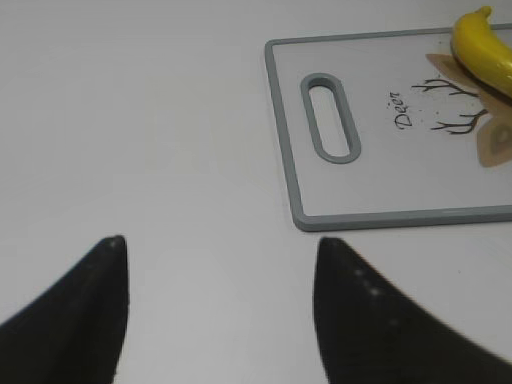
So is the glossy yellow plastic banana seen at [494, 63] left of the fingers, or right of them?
right
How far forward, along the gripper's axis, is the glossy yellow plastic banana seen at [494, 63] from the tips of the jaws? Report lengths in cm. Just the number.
33.8
